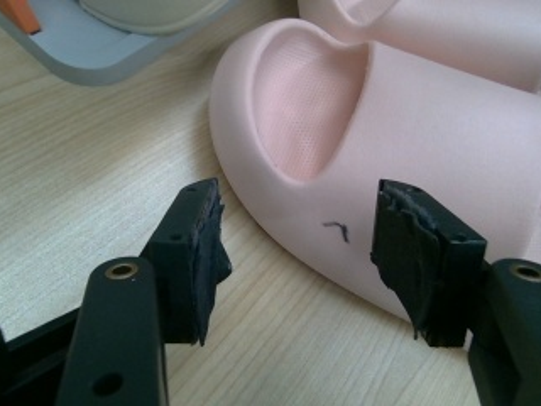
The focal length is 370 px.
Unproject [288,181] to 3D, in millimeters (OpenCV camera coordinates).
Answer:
(7, -9, 149)

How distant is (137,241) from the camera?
0.497ft

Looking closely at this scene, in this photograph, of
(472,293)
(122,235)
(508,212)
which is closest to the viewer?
(472,293)

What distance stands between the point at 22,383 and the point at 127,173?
0.112 meters

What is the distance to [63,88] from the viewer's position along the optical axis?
0.163m

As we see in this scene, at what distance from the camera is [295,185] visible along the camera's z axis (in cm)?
14.8

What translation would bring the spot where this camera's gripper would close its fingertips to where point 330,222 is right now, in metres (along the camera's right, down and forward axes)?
(0.017, 0.000, 0.032)

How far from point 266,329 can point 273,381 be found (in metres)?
0.021

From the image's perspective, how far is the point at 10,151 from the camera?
146 mm

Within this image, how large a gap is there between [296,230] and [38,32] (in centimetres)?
14.1

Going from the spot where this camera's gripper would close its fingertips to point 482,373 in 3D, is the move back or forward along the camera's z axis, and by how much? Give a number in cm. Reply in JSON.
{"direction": "back", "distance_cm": 4.4}

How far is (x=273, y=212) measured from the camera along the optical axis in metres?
0.157

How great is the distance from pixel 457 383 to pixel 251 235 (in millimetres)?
126

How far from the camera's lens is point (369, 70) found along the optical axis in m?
0.158

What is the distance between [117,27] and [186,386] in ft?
0.528

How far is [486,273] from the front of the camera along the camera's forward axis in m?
0.072

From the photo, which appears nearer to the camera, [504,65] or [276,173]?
[276,173]

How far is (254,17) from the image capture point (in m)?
0.221

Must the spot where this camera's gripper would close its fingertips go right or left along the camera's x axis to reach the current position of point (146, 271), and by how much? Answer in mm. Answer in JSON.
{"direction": "left", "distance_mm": 31}

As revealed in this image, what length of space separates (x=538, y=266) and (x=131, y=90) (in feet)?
0.560

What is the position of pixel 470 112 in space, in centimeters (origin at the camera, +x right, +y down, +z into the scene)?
(7.8, -3.5, 14.3)

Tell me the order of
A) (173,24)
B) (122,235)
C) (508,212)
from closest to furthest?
1. (508,212)
2. (122,235)
3. (173,24)

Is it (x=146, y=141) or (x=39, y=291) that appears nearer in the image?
(x=39, y=291)

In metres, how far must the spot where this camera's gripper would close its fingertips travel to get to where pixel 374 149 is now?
0.050

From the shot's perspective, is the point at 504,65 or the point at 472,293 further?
the point at 504,65

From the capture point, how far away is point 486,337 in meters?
0.070

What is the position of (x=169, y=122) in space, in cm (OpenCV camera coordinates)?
(-4.9, -3.9, 17.6)
